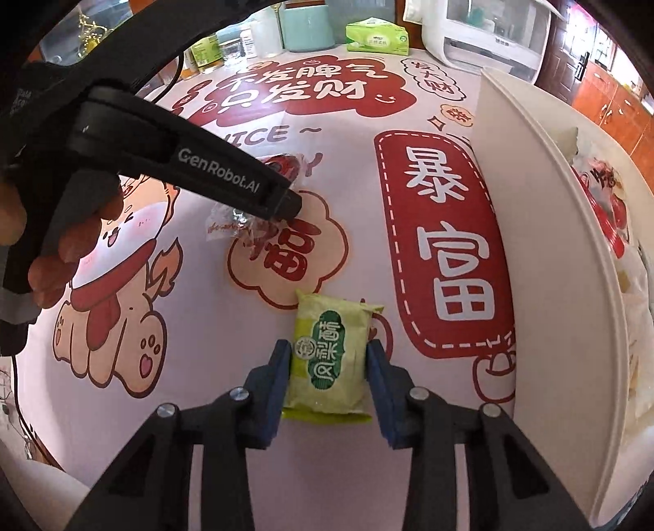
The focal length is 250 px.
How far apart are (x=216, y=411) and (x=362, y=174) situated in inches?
7.04

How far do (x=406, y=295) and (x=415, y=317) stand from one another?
0.01 metres

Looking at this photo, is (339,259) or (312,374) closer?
(312,374)

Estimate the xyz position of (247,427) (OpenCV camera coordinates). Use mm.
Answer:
(-24, 43, 63)

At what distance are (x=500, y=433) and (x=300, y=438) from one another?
3.78 inches

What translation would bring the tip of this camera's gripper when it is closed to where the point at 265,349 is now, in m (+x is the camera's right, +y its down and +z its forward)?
(-0.035, 0.001, 0.002)

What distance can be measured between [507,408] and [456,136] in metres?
0.24

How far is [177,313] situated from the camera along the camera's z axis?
5.64 inches

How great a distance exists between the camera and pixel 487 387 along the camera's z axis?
0.364ft

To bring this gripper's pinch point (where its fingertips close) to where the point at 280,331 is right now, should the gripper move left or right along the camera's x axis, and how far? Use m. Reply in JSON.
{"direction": "left", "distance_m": 0.027}

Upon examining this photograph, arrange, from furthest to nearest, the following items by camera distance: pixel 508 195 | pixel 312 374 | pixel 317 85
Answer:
pixel 317 85, pixel 508 195, pixel 312 374

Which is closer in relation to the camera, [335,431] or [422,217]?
[335,431]

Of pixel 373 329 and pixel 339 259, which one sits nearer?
pixel 373 329

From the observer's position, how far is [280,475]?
101 millimetres

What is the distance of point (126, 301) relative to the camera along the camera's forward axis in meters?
0.15

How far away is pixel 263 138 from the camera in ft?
0.69

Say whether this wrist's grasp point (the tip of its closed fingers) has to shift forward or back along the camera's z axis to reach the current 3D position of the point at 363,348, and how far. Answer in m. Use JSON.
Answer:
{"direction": "back", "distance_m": 0.020}

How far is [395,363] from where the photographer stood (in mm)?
123

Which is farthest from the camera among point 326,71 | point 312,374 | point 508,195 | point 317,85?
point 326,71

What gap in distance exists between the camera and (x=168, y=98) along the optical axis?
346mm

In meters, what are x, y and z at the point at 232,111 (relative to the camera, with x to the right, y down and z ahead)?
(-0.122, -0.219, 0.251)

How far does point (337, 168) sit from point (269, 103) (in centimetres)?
16.8

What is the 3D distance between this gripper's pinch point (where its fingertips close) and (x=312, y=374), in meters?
0.03

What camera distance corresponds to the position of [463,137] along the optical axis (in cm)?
19.9

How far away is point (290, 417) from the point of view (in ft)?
0.34

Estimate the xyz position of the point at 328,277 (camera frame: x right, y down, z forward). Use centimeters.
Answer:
(0.1, -0.2, 14.6)

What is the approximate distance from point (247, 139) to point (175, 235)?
122 mm
